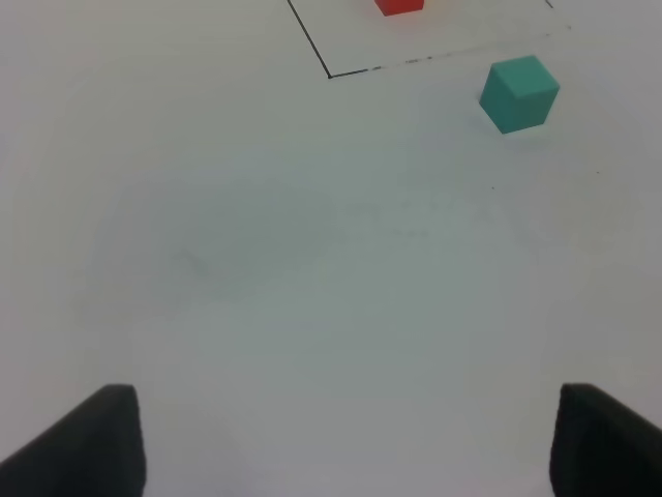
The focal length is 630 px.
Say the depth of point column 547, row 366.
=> 38.9 cm
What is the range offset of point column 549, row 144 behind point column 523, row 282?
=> 7.6 cm
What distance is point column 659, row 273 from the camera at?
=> 43.2 cm
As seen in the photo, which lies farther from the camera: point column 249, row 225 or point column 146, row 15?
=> point column 146, row 15
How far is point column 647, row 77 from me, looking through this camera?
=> 55.2 cm
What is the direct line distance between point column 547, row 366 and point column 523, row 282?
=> 6.1 cm
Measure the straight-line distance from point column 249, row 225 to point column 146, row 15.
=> 26.3 cm
